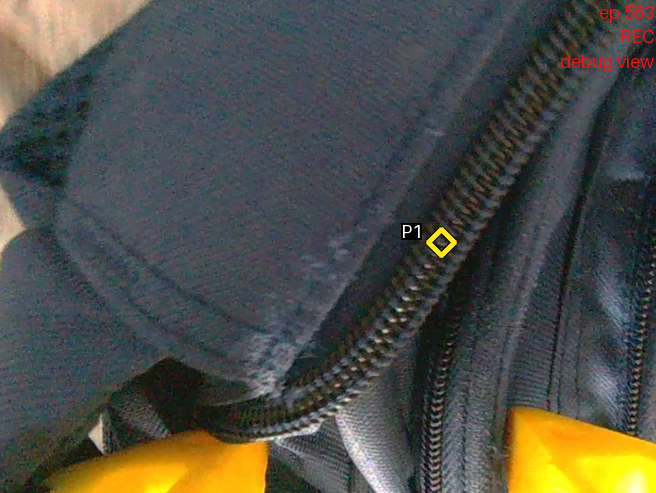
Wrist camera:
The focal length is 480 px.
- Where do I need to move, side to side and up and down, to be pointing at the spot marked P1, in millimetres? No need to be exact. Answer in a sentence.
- For a straight-on approach to the spot marked P1, shift the end effector 8 mm to the right and 43 mm up.
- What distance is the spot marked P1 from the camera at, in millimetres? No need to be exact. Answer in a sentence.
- Seen from the camera, the spot marked P1 lies at a depth of 69 mm.
